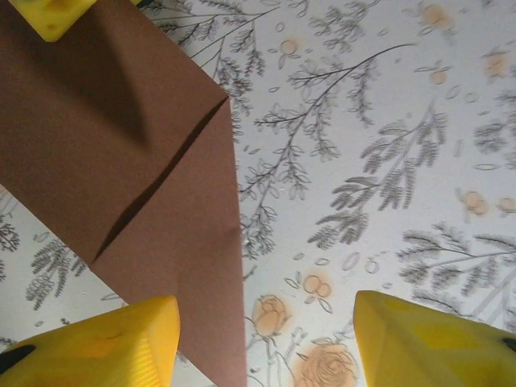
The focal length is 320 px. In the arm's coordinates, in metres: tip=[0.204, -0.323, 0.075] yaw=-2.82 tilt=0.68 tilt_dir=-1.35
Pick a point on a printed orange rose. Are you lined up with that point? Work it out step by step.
Printed orange rose: at (269, 318)
Going straight down, the gripper lands at: (256, 292)
Error right in the picture ≈ 0.006 m
Error up in the picture ≈ -0.013 m
Picture right, in the arm's axes = (cos(yaw), sin(yaw)) = (cos(-2.82), sin(-2.82)) = (-0.949, -0.316)
Picture up, in the arm's axes = (-sin(yaw), cos(yaw)) = (0.316, -0.949)
Move = error right * picture right + error up * picture up = 0.006 * (-0.949, -0.316) + (-0.013) * (0.316, -0.949) = (-0.010, 0.010) m
New position = tip + move = (0.204, -0.323) + (-0.010, 0.010) = (0.194, -0.313) m
Length of the move = sqrt((-0.010)^2 + 0.010^2) = 0.014 m
Lined up (within 0.02 m)? 0.014 < 0.02, so yes
